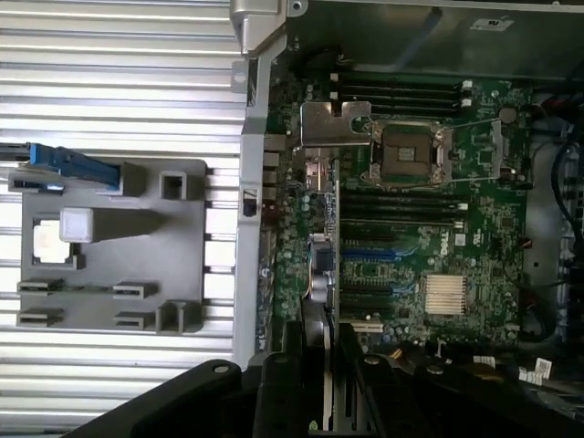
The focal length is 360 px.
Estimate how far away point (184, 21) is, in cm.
42.4
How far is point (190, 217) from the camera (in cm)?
42.3
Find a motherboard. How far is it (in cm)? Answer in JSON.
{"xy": [432, 195], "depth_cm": 40.5}
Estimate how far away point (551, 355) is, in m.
0.409
